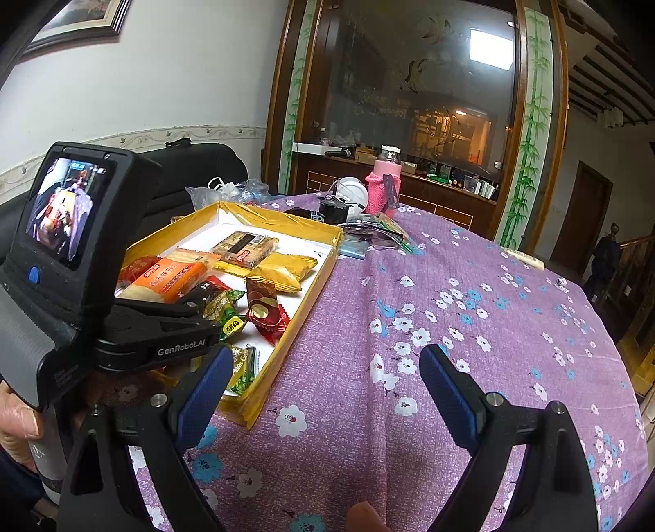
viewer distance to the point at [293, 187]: 1577 mm
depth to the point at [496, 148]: 1007 mm
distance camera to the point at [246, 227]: 417 mm
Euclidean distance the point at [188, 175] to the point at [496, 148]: 1655 mm
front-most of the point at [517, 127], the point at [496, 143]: the point at [517, 127]
